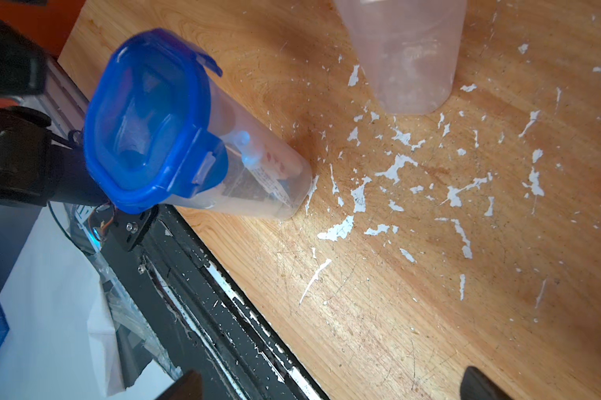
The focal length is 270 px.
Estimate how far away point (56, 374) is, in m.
0.384
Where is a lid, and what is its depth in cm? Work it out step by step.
Location: (154, 155)
Opposite edges: (148, 31), (158, 202)
Size in the image = √((158 - 148)² + (202 - 31)²) = 171 px
Physical size ≈ 8.2 cm
Depth = focal length × physical size / size in the image = 270 × 8.2 / 171 = 12.9 cm
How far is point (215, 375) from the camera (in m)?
0.285
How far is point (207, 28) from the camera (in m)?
0.327
